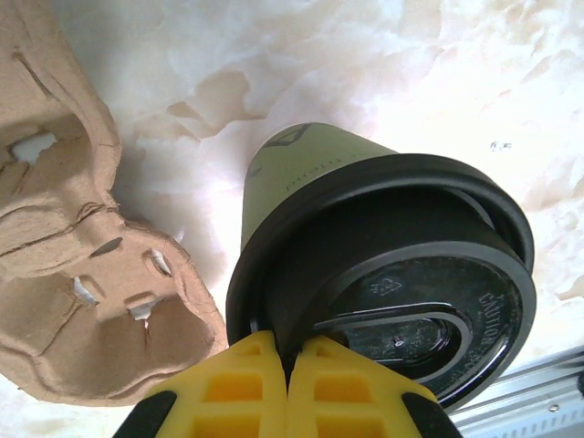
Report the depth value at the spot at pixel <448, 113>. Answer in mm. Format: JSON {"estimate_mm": 193}
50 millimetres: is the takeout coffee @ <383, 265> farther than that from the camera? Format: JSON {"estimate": true}
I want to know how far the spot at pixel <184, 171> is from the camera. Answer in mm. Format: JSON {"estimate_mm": 184}
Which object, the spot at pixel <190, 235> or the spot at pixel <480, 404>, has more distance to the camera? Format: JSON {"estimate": "spot at pixel <480, 404>"}
